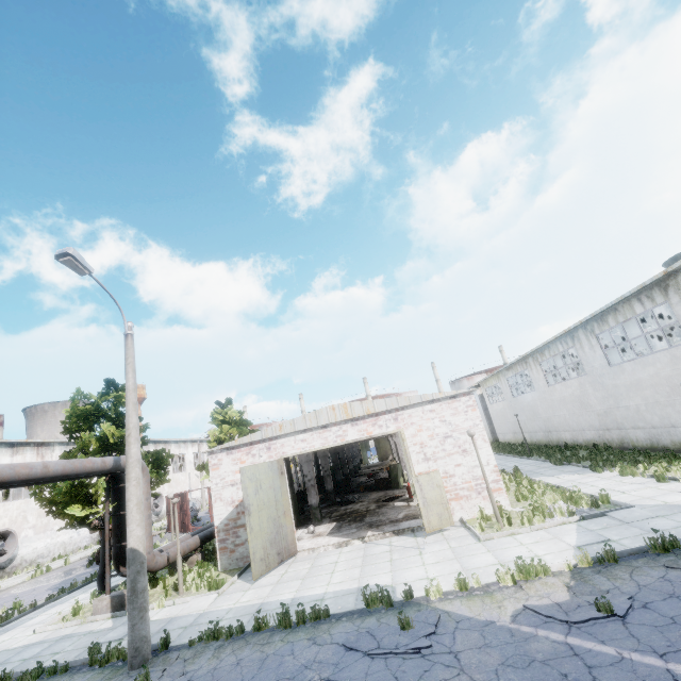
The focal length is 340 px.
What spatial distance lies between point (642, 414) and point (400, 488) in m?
15.3

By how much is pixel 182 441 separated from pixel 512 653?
5356cm

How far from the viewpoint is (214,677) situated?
701 cm

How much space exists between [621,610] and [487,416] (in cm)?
4358

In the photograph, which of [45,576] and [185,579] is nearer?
[185,579]

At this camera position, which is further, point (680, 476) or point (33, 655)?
point (680, 476)

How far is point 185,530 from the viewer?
27875mm

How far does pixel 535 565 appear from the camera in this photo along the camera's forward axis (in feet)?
26.7

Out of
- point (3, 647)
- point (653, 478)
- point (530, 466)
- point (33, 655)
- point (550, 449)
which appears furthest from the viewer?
point (550, 449)

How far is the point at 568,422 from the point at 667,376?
10899 millimetres

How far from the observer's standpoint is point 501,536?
36.6 ft

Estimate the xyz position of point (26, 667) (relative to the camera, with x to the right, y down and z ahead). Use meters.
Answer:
(-8.76, 9.11, 9.48)

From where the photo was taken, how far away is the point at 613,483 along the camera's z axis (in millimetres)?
14383

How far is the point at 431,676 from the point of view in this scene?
222 inches

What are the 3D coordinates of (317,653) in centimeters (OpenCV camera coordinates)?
(-47, 645, 700)

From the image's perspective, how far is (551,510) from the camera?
40.3 feet

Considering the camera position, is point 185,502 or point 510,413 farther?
point 510,413

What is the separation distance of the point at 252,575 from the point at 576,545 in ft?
33.7

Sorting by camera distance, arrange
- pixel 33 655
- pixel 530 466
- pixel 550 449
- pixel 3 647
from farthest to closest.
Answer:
pixel 550 449 → pixel 530 466 → pixel 3 647 → pixel 33 655

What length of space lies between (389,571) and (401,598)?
194cm

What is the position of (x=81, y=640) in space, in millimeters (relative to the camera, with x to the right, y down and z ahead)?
(-8031, 9285, 10555)

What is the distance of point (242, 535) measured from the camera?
1490 centimetres

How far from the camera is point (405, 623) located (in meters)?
7.10
